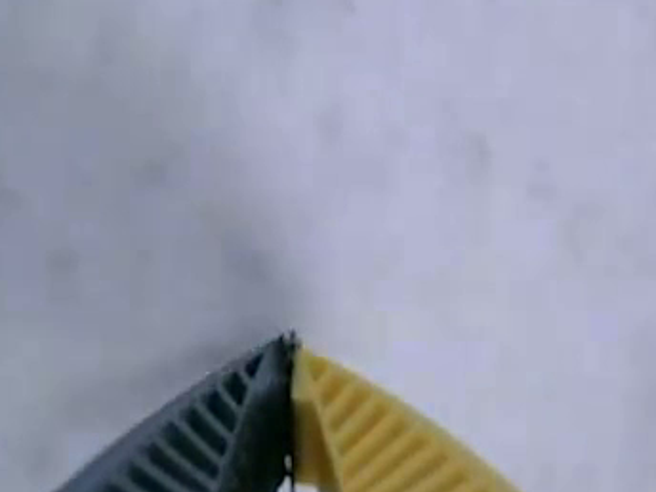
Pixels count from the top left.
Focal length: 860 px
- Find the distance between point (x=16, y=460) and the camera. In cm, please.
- 13.2cm
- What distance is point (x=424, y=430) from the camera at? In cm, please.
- 10.6cm
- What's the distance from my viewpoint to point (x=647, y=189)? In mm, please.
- 117mm
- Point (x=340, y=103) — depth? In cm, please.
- 11.5cm
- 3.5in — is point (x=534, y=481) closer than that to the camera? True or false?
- False
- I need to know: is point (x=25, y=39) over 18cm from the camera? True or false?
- False
